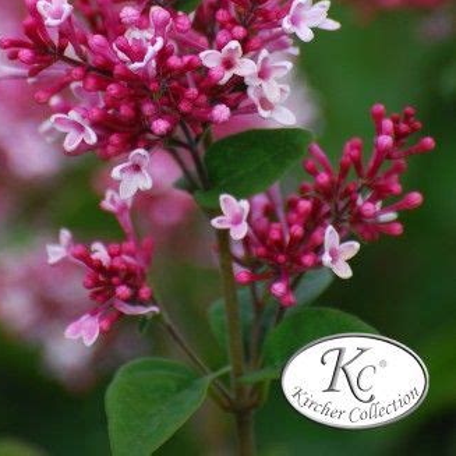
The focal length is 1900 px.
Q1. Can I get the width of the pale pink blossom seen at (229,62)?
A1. Roughly 0.5 inches.

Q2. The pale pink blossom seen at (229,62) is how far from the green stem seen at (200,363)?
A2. Roughly 3.0 inches.

